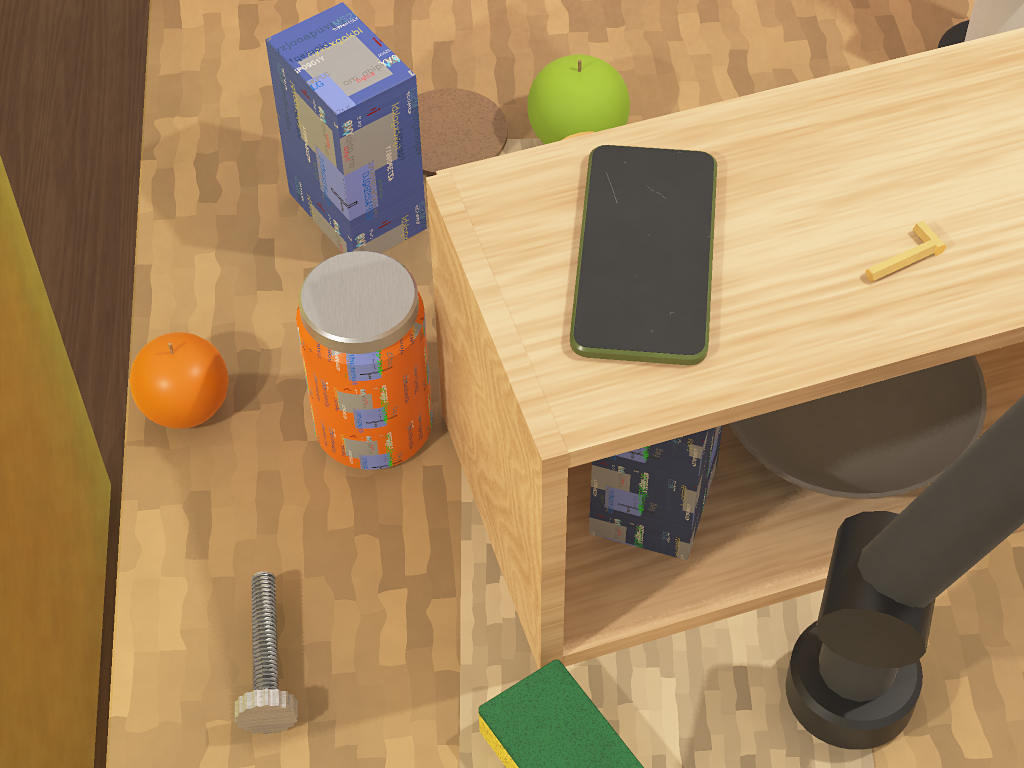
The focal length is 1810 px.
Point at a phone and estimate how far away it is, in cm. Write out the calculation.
Location: (645, 256)
Edges: (579, 250), (712, 259)
Apparent size = √((712 − 579)² + (259 − 250)²) = 133 px
True size ≈ 7.5 cm
Depth = focal length × true size ÷ apparent size = 1810 × 7.5 ÷ 133 = 102.1 cm
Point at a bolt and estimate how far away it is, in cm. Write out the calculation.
Location: (265, 695)
Edges: (266, 571), (266, 733)
Apparent size = 733 − 571 = 162 px
True size ≈ 10.5 cm
Depth = focal length × true size ÷ apparent size = 1810 × 10.5 ÷ 162 = 117.3 cm
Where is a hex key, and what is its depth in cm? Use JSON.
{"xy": [909, 255], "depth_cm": 102.0}
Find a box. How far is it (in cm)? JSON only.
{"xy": [349, 131], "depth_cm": 123.6}
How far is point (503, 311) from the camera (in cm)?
100.8
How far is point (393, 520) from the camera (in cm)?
121.0
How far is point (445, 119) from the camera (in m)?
1.426
